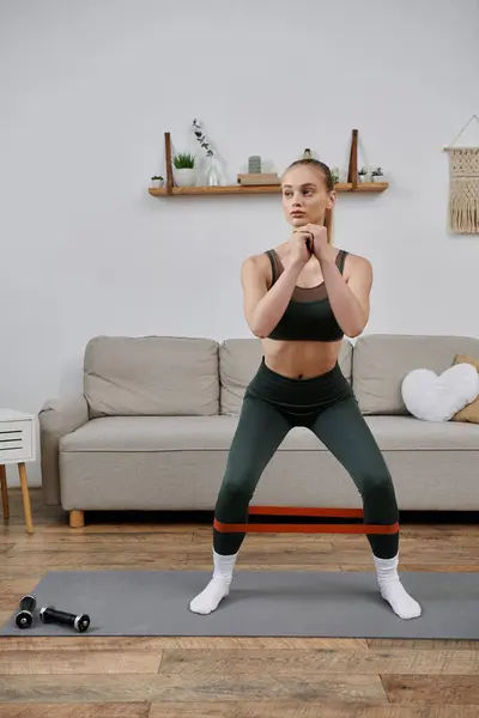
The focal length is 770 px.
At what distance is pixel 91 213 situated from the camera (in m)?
4.27

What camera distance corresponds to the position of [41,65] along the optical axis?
4.23m

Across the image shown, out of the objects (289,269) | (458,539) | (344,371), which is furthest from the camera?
(344,371)

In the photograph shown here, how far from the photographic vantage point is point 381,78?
4.18 m

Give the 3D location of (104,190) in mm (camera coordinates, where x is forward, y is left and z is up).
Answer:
(4258, 746, 931)

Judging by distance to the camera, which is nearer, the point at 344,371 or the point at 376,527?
the point at 376,527

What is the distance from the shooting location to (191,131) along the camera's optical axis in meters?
4.23

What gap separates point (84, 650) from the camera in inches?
85.5

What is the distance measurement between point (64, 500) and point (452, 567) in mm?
1698

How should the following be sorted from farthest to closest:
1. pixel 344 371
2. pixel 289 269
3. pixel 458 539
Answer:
1. pixel 344 371
2. pixel 458 539
3. pixel 289 269

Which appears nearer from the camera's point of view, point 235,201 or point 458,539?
point 458,539

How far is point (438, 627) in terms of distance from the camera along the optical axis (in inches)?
90.0

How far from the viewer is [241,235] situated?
4270mm

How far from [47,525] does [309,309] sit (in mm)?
1844

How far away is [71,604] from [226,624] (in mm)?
536

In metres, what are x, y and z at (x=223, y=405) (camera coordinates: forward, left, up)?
(4.02, 0.08, -0.24)

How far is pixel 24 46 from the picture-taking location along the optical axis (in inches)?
166

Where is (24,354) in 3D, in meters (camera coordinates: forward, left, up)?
(4.30, 1.20, 0.02)

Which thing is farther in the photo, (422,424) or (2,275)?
(2,275)

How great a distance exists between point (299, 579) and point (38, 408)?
2.15m

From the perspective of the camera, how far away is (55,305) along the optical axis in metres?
4.29

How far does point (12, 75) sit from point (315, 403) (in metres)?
2.88

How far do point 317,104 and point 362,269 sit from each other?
2127 mm
